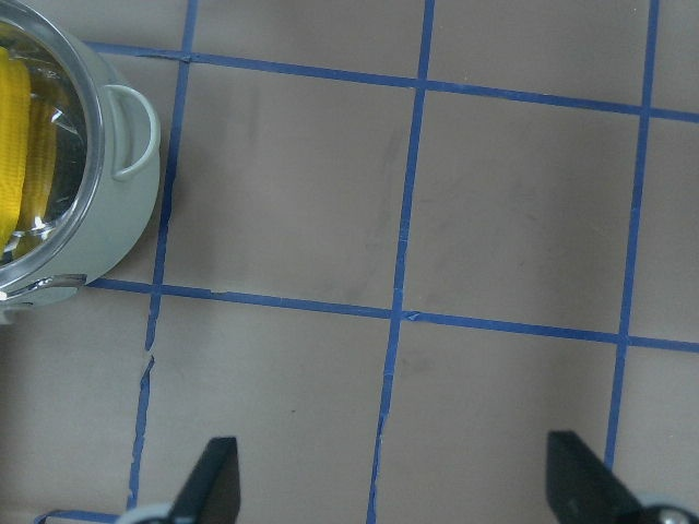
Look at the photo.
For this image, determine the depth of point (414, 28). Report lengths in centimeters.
51.7 cm
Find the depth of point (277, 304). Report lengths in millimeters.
514 mm
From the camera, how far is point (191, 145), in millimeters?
512 mm
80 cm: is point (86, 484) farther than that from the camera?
no
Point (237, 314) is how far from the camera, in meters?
0.513 m
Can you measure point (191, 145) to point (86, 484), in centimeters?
35.8 cm
